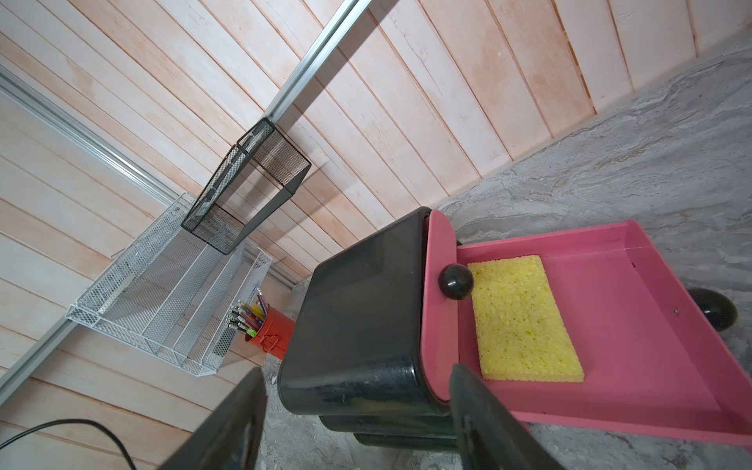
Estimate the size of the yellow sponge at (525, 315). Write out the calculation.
Actual span ≈ 12.2 cm
Edges: (518, 257), (533, 380)
Span in pixels = √((533 - 518)² + (380 - 257)²) = 124 px
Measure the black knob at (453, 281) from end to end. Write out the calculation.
Actual span ≈ 3.1 cm
Edges: (438, 281), (473, 281)
Span in pixels = 473 - 438 = 35 px
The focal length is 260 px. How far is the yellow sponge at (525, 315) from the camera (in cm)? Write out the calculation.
Depth = focal length × actual span / span in pixels = 260 × 12.2 / 124 = 25.6 cm
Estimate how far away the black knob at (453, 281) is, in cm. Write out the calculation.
Depth = focal length × actual span / span in pixels = 260 × 3.1 / 35 = 23.0 cm
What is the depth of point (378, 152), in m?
0.60
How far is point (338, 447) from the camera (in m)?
0.43
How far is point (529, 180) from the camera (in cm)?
45.8
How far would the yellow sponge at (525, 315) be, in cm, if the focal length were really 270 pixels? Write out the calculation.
Depth = focal length × actual span / span in pixels = 270 × 12.2 / 124 = 26.6 cm
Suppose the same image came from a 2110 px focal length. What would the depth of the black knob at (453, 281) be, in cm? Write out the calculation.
Depth = focal length × actual span / span in pixels = 2110 × 3.1 / 35 = 186.9 cm
